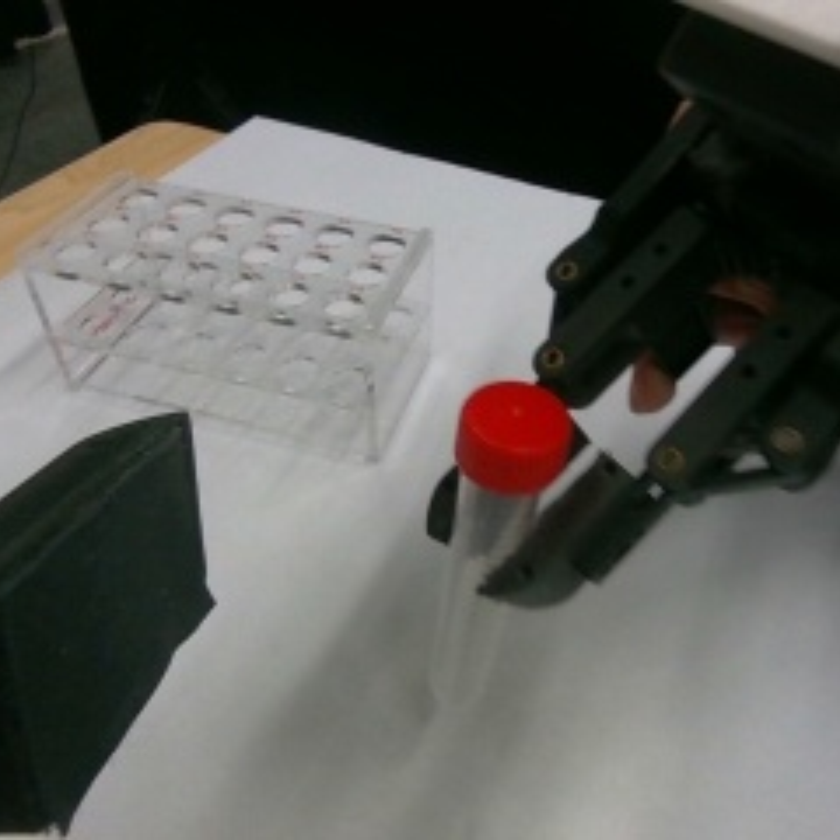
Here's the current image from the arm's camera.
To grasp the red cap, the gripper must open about 2 centimetres.
